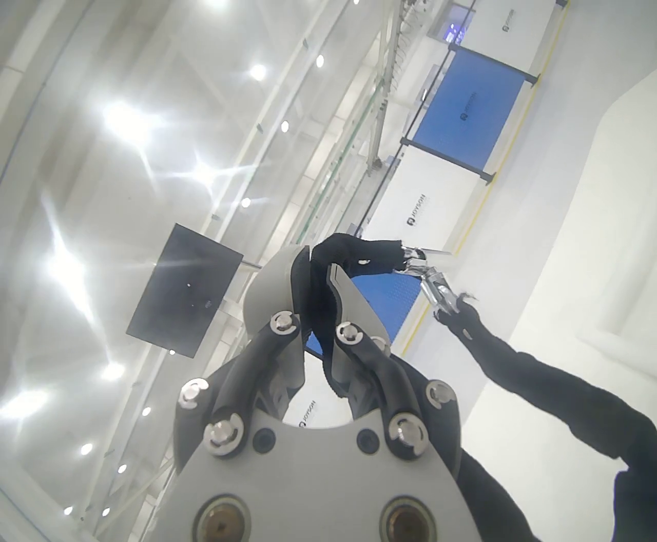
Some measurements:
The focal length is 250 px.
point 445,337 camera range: 2.08 metres
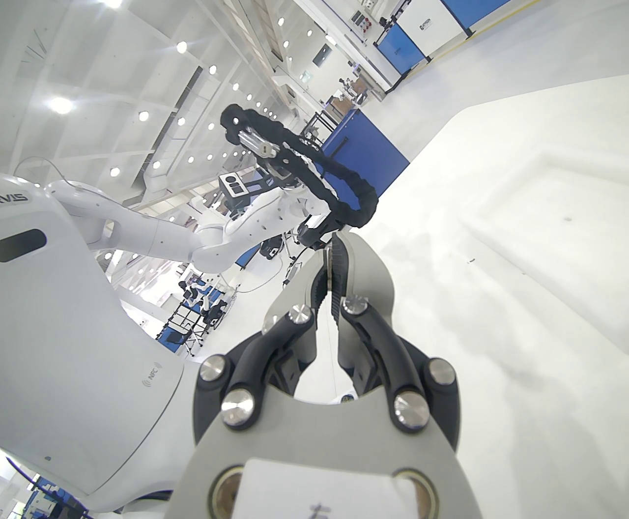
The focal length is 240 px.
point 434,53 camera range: 4.13 metres
